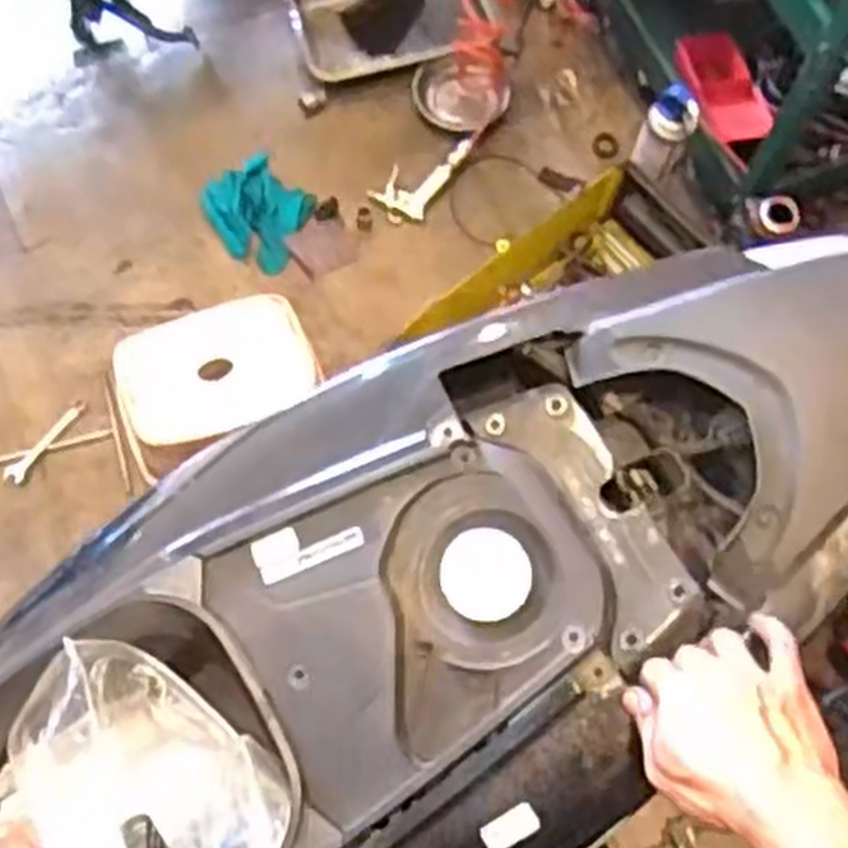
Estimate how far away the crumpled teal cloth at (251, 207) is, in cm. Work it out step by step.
Edge pixels: (204, 185), (291, 258)
Actual size ≈ 18.4 cm
Size in pixels = sqrt((291 - 204)^2 + (258 - 185)^2) = 114 px
Focal length ≈ 1050 px
Depth = focal length * actual size / size in pixels = 1050 * 18.4 / 114 = 169.5 cm
